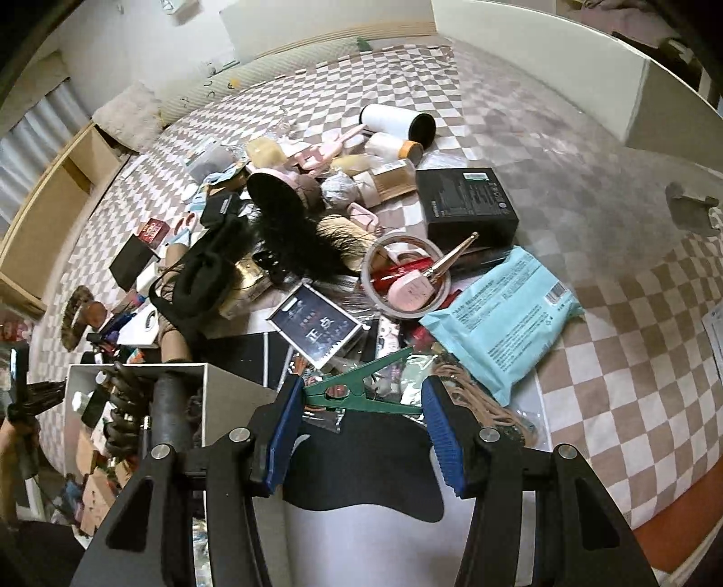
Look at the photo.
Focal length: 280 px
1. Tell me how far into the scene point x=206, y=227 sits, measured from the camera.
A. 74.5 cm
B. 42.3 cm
B
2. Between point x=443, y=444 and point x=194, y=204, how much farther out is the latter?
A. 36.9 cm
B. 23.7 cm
A
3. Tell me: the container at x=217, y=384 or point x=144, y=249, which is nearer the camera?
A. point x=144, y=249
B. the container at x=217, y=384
B
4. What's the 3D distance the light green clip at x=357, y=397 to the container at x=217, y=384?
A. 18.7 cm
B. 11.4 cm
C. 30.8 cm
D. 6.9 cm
B
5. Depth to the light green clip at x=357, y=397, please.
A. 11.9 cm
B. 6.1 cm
A
